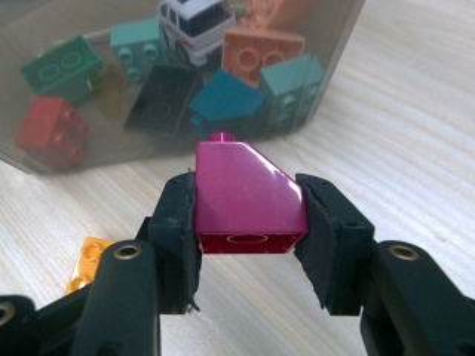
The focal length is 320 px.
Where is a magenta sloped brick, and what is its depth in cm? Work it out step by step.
Pixel: (245, 199)
Endpoints: (196, 193), (303, 193)
Span in the image = 303 - 196 = 107 px
Actual span ≈ 3.0 cm
Distance = focal length * actual span / span in the image = 320 * 3.0 / 107 = 9.0 cm
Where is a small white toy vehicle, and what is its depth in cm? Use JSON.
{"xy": [192, 25], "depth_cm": 11.1}
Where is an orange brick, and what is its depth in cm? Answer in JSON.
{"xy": [88, 260], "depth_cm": 15.5}
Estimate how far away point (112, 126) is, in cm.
16.1
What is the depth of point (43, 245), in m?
0.184
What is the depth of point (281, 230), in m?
0.086
